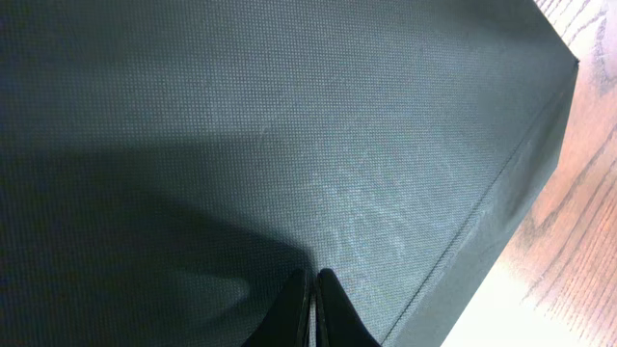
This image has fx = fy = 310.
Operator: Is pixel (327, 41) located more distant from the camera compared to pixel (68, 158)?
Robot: yes
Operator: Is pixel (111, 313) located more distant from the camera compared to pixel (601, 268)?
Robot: no
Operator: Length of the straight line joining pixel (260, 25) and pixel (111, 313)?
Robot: ~4.1 inches
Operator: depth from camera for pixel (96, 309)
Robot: ~3.6 inches
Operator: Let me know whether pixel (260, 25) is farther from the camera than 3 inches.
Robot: yes
